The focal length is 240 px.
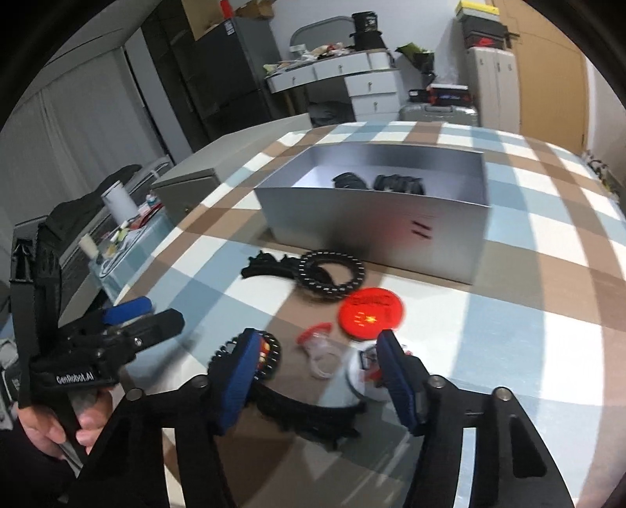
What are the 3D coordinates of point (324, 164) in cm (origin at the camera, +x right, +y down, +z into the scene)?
(0.5, -11.9, 25.1)

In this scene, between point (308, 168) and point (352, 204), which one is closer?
point (352, 204)

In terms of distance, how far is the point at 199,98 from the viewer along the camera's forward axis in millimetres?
1736

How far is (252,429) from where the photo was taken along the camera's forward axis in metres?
0.118

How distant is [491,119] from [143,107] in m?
3.575

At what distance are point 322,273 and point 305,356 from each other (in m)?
0.063

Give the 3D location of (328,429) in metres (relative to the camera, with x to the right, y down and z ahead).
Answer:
(0.004, 0.080, 0.103)

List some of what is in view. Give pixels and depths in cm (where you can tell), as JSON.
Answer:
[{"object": "open grey rectangular box", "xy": [371, 230], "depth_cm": 16.2}, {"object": "checked tablecloth", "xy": [528, 352]}, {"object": "white round badge", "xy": [362, 373], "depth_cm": 12.5}]

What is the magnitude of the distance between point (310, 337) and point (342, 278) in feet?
0.196

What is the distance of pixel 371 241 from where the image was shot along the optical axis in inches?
6.71

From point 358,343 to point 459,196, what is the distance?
0.166 m

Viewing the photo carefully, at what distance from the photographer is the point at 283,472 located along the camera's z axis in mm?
96

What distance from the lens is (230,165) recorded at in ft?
1.405

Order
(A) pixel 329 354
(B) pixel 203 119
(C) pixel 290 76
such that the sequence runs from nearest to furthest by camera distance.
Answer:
(A) pixel 329 354 < (C) pixel 290 76 < (B) pixel 203 119

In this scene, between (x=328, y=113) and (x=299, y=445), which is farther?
(x=328, y=113)

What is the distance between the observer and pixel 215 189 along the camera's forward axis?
0.401 metres

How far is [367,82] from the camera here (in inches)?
47.99

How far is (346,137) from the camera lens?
454 millimetres
